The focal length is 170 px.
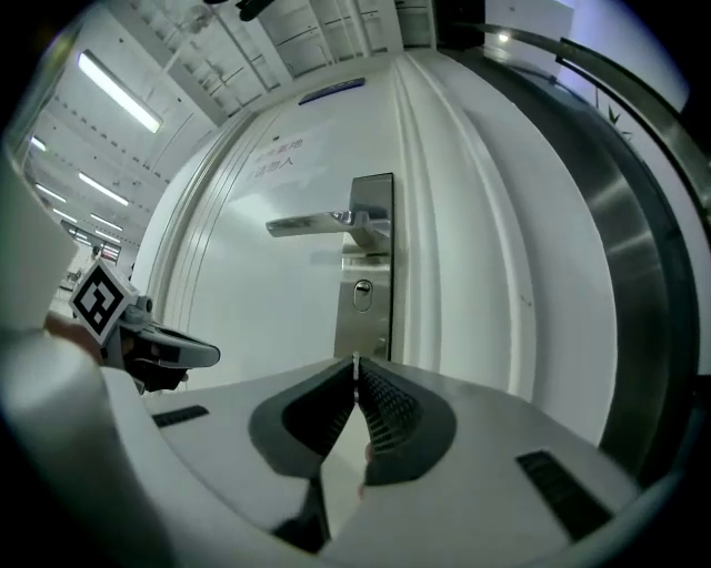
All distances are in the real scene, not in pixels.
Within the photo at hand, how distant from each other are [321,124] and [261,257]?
0.423 meters

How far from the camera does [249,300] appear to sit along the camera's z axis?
26.9 cm

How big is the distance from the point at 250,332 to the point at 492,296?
0.336m

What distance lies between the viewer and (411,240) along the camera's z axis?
182 millimetres

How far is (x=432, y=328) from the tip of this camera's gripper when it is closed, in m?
0.091

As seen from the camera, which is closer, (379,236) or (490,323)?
(490,323)

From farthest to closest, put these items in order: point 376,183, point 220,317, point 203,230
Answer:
point 203,230 → point 220,317 → point 376,183

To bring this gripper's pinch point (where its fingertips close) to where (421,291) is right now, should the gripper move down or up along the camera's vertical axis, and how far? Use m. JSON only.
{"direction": "up", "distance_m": 0.041}

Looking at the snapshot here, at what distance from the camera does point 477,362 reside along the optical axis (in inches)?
4.74

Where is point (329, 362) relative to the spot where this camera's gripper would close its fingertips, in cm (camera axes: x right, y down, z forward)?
(-2.9, 5.3, 9.5)

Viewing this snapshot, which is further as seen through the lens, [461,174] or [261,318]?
[261,318]

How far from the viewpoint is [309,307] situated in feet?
0.756

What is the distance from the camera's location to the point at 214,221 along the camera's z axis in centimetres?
39.3

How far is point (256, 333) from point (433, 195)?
33.1 cm

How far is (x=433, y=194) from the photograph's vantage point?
18.3 cm

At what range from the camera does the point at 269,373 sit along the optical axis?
222mm

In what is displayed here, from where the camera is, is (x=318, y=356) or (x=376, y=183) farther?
(x=376, y=183)

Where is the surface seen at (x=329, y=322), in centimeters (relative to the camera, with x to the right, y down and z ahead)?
(-3.8, 5.6, 21.6)

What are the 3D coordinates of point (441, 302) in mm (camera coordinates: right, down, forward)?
(82, 22, 153)

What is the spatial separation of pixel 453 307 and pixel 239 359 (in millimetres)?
336

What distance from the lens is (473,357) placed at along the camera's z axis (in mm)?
123

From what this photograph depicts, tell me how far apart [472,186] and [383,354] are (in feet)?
0.717

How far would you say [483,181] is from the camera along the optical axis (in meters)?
0.150

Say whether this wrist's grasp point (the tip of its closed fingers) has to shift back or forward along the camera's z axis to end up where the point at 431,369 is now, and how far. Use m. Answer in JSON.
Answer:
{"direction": "forward", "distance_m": 0.035}

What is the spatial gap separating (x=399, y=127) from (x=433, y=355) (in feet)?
1.414

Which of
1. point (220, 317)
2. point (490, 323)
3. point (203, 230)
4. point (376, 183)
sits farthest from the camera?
point (203, 230)

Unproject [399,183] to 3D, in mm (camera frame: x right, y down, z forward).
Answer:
(66, -153, 242)
